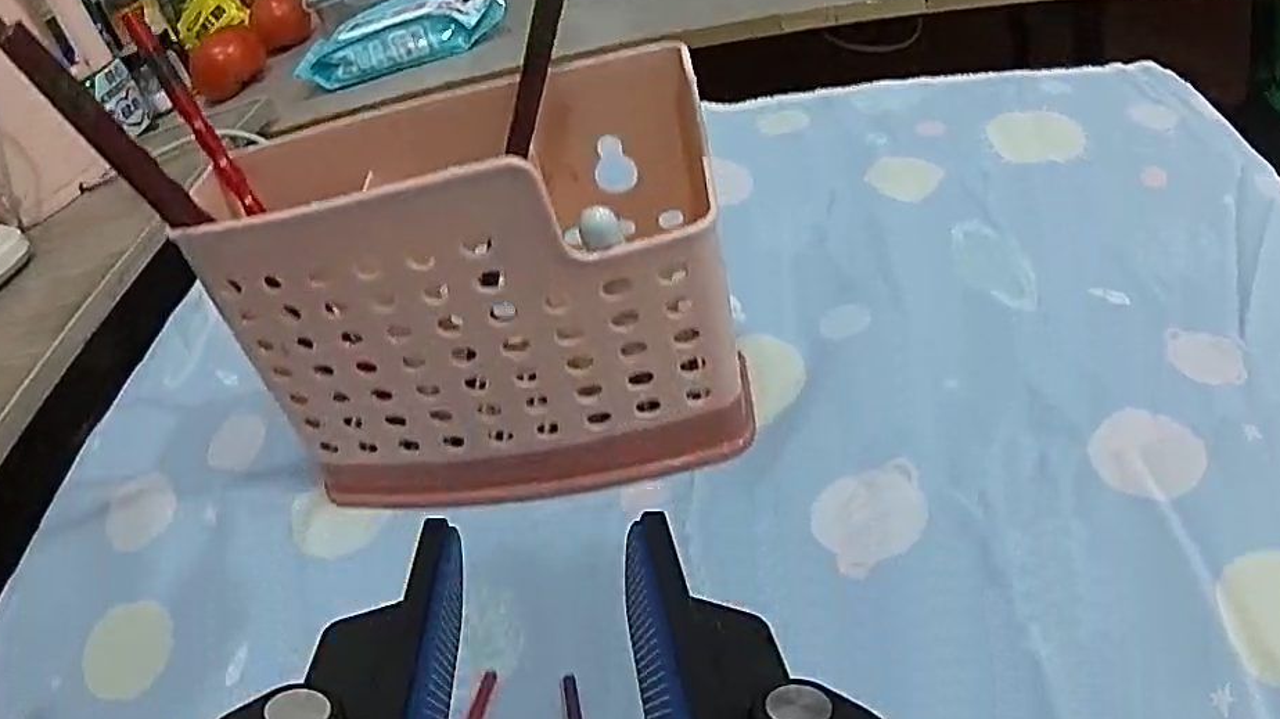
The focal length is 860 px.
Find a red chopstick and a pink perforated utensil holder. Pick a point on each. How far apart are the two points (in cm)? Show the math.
Red chopstick: pixel (478, 707), depth ≈ 27.0 cm
Pink perforated utensil holder: pixel (409, 294), depth ≈ 28.0 cm
Gap across the image ≈ 14.0 cm
Depth gap = 28.0 − 27.0 = 1.0 cm
Straight-line distance = √(gap across the image² + depth gap²) = √(14.0² + 1.0²) = 14.0 cm
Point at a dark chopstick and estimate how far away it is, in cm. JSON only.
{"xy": [101, 137], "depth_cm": 23.8}
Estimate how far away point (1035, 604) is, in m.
0.231
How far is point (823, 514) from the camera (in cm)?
28.7
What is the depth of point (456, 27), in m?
0.716
